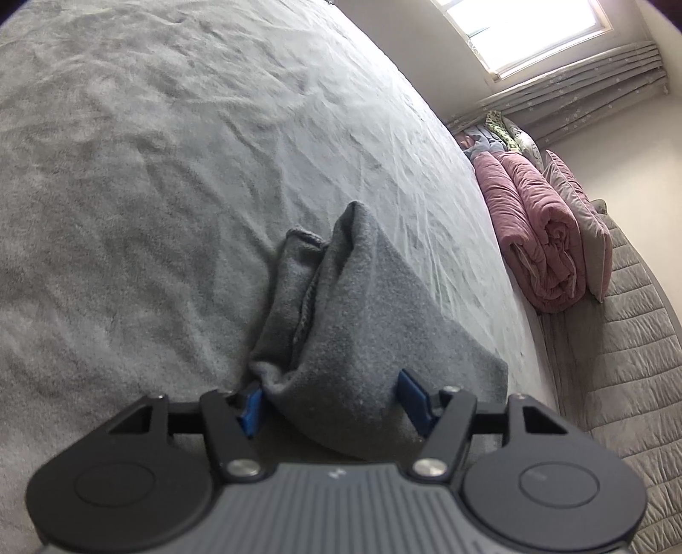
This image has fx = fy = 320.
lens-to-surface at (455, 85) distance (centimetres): 183.1
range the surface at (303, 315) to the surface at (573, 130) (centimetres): 283.3
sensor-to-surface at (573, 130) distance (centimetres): 173.7
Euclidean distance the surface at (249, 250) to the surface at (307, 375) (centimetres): 7.8
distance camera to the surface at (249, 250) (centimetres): 16.4
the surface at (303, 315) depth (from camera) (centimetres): 14.9
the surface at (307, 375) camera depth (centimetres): 12.1
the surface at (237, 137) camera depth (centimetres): 18.4
